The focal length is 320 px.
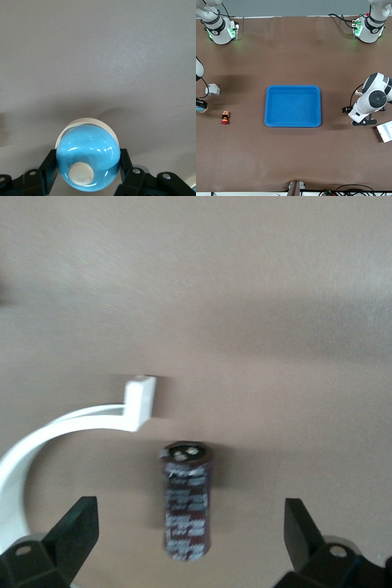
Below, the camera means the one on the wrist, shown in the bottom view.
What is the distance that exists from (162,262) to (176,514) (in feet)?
0.437

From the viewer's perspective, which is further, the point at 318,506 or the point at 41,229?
the point at 318,506

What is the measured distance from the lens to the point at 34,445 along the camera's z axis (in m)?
0.173

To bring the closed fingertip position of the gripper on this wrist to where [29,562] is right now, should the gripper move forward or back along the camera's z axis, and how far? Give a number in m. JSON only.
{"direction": "back", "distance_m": 0.064}

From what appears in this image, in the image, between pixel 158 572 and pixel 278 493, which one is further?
pixel 158 572

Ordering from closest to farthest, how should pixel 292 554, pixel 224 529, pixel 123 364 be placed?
pixel 292 554, pixel 123 364, pixel 224 529

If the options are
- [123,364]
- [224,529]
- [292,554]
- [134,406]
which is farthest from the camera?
[224,529]

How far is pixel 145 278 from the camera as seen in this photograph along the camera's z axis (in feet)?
0.546

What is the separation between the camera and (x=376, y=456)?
17.9cm

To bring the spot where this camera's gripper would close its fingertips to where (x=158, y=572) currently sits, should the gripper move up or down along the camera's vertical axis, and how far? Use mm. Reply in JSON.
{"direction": "down", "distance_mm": 61}

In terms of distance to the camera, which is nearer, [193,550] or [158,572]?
[193,550]

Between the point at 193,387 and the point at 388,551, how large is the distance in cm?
16.5

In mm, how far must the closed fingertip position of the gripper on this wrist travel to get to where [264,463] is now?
54

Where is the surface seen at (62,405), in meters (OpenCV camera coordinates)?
(-0.079, 0.008, 0.191)

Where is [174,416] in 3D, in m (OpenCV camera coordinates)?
(-0.012, 0.015, 0.185)

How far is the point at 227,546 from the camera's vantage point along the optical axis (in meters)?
0.207

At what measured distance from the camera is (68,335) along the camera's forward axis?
17.9cm

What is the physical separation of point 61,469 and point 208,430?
98 millimetres

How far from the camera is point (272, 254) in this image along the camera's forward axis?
15.7 cm

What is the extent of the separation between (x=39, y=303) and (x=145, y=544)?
0.163 metres

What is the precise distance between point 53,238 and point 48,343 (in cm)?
5.5

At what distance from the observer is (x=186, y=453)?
0.174 m

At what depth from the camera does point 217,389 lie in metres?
0.178

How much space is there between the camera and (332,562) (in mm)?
96

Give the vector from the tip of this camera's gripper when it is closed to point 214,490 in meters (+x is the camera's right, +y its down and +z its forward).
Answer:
(0.014, -0.002, 0.032)

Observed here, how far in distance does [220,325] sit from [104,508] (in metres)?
0.139

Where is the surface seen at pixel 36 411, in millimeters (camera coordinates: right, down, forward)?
(-96, 12, 193)
